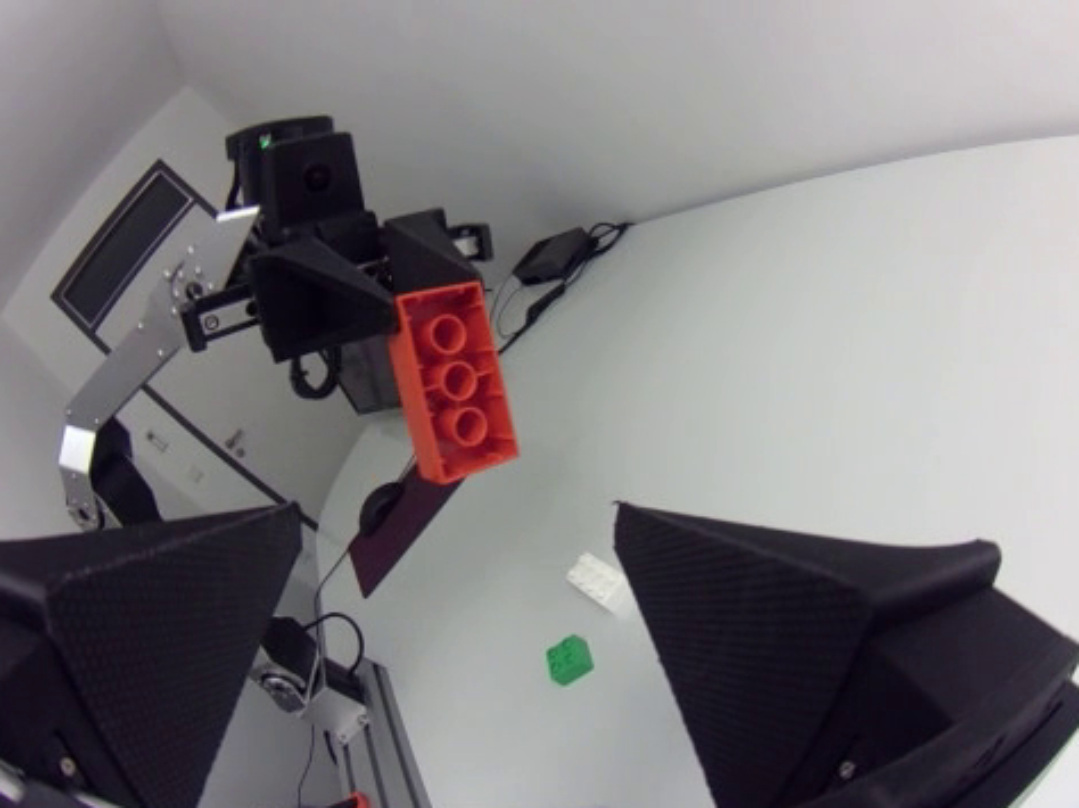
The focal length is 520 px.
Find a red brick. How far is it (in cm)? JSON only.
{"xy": [456, 381], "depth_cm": 18.2}
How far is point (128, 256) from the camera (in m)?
2.359
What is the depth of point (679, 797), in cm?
22.6
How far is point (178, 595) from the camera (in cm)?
6.1
